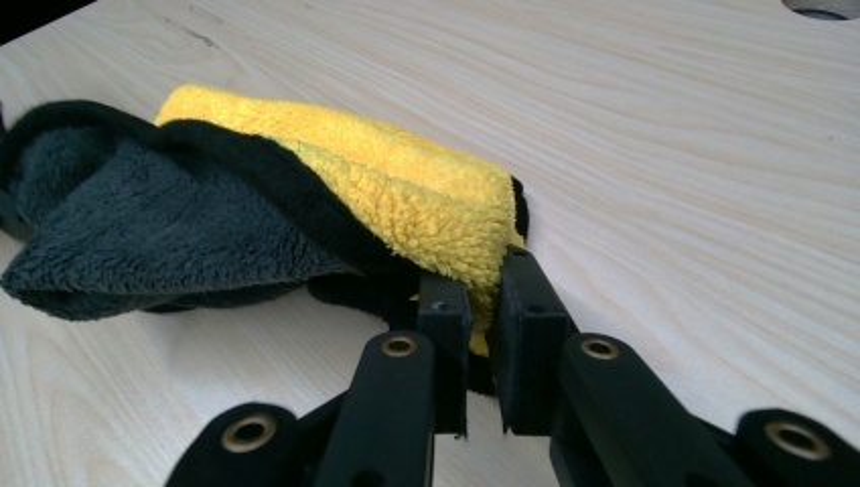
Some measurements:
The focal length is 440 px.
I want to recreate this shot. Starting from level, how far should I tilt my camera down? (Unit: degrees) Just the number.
54
